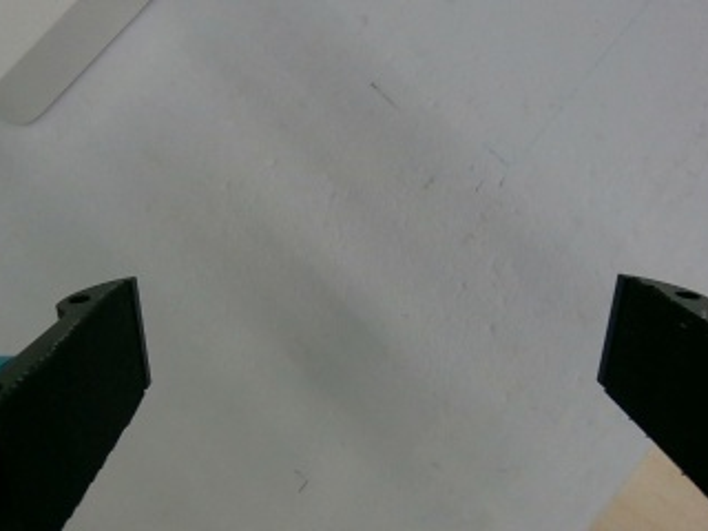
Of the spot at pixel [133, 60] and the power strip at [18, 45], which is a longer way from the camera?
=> the spot at pixel [133, 60]
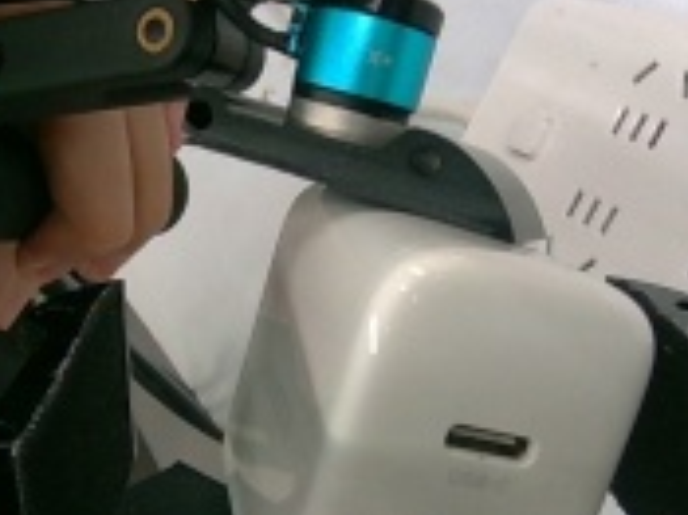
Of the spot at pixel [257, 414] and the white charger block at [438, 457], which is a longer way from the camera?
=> the spot at pixel [257, 414]
